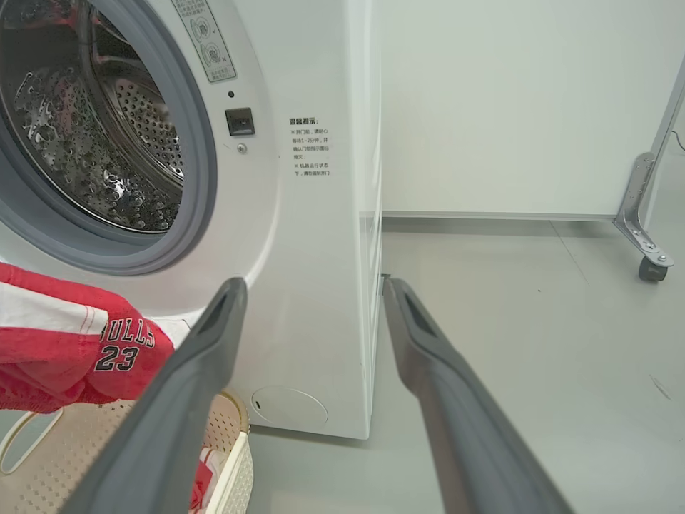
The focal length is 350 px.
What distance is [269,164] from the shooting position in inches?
10.14

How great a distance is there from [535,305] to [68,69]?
819 mm

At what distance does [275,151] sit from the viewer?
0.825ft

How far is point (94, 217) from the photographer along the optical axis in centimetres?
38.1

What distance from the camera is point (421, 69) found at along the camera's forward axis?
0.664 meters

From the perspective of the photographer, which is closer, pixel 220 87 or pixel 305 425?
pixel 220 87

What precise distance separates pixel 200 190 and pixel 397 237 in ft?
2.132

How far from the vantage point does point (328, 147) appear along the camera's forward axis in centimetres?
23.5

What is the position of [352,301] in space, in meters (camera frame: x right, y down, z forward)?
(0.007, 0.038, 0.302)

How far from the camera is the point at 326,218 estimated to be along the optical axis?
0.262 metres

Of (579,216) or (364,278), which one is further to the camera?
(579,216)

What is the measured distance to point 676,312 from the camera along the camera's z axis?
617 mm

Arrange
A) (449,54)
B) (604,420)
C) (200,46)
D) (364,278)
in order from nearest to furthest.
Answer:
(200,46), (364,278), (604,420), (449,54)

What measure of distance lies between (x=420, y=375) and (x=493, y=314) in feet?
1.979

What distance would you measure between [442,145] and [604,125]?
27.3 cm

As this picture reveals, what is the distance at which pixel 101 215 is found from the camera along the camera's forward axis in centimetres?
38.7

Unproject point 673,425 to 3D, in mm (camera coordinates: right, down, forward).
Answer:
(406, 207, 448)
